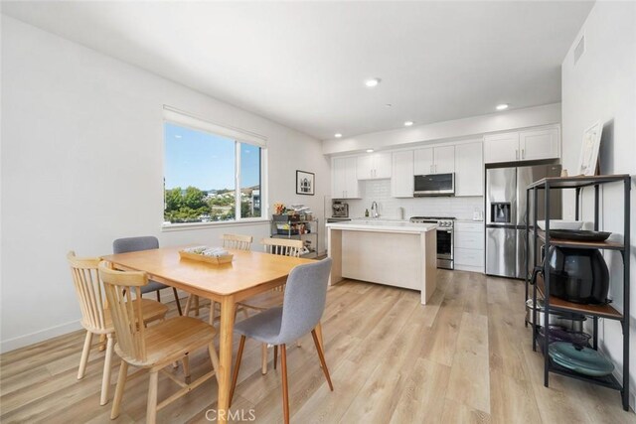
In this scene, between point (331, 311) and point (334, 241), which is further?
point (334, 241)

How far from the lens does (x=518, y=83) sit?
126 inches

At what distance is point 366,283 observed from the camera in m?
3.86

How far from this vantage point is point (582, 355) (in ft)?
5.52

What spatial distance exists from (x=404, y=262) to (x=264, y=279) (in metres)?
2.44

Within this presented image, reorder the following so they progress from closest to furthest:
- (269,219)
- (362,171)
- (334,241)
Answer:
(334,241)
(269,219)
(362,171)

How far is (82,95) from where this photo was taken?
96.9 inches

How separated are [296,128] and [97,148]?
3.18 meters

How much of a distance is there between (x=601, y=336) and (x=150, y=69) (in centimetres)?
470

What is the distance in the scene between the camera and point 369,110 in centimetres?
409

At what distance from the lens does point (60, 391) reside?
1646mm

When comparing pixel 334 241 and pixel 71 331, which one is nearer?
pixel 71 331

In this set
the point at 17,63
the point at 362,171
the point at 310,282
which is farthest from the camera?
the point at 362,171

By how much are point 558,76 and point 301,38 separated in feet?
9.78

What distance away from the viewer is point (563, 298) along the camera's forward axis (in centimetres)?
170

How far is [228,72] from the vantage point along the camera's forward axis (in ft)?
9.62

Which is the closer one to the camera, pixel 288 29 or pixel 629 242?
pixel 629 242

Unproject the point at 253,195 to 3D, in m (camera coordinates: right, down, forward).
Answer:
(-1.08, -0.28, 4.42)

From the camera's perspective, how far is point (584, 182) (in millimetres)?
1756

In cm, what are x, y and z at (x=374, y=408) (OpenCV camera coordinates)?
(32, 113, 151)

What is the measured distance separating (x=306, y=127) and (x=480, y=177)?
321 cm

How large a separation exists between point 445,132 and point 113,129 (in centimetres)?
471

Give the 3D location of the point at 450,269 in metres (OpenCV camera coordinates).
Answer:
(2.35, 1.02, 4.65)
